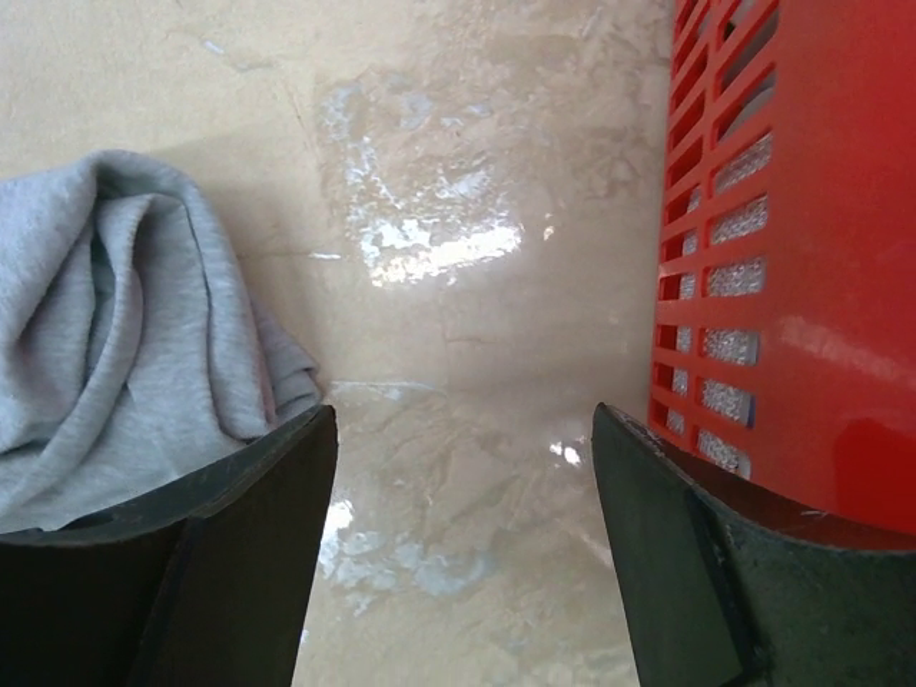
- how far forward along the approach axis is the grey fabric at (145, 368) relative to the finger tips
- 1.5 inches
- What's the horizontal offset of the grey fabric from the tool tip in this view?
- left by 4.4 inches
